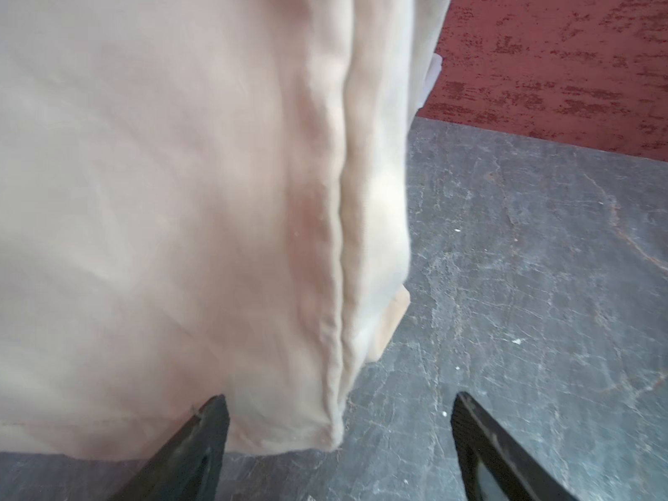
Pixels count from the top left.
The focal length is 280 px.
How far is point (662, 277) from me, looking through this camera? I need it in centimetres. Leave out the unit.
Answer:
28.2
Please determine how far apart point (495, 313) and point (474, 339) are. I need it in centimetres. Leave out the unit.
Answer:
3.7
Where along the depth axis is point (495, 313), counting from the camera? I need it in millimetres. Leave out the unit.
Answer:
273
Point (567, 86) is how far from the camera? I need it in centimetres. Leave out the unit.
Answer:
46.5
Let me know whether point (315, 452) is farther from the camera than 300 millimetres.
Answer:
no
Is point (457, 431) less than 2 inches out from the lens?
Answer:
no
